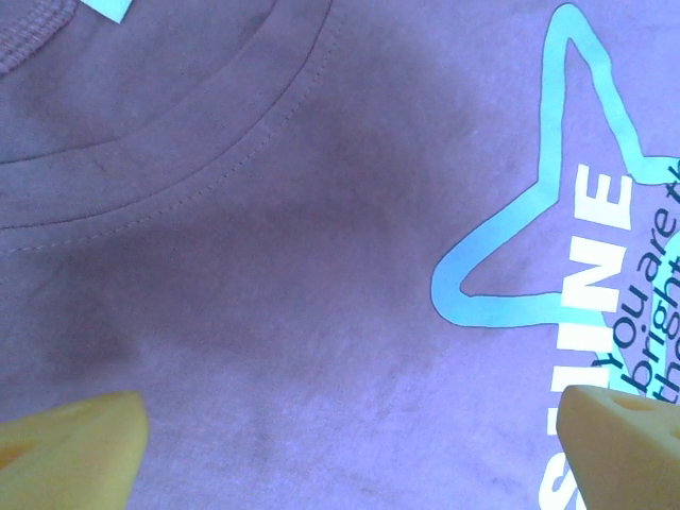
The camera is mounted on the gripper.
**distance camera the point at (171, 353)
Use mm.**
115

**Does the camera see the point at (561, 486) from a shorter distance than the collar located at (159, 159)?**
no

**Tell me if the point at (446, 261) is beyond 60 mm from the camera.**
yes

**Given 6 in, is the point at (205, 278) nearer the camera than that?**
yes

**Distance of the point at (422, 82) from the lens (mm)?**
142

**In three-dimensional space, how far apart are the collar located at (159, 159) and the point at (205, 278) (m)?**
0.035

